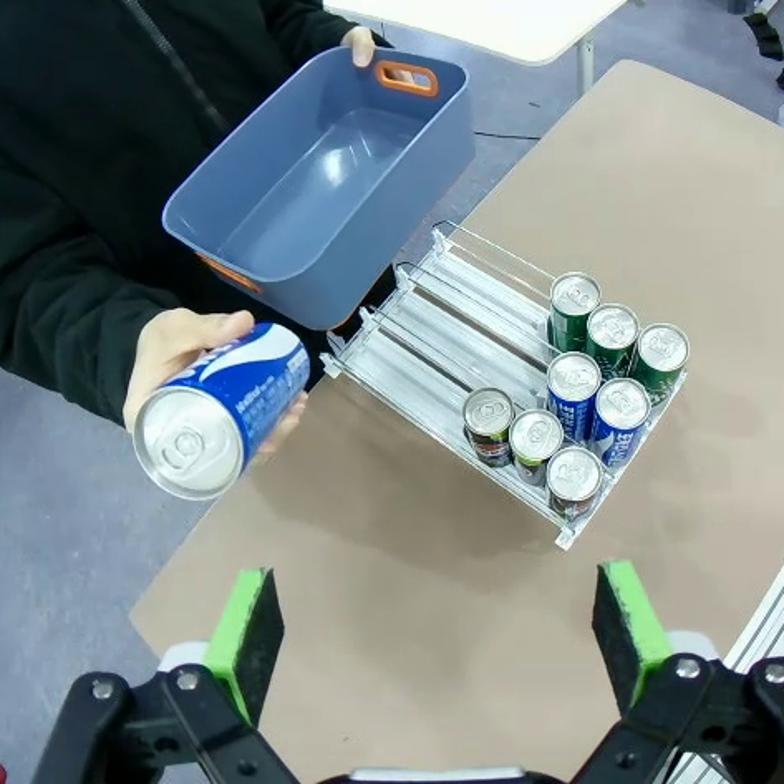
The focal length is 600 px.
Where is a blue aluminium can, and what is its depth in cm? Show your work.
Location: (574, 377)
Edges: (547, 396), (594, 396)
Apparent size = 594 - 547 = 47 px
Actual size ≈ 4.4 cm
Depth = focal length × actual size / apparent size = 600 × 4.4 / 47 = 56.2 cm
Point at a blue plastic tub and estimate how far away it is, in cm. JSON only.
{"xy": [305, 203], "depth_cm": 59.6}
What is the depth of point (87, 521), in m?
1.73
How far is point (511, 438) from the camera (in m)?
0.56
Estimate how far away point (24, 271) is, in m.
0.47
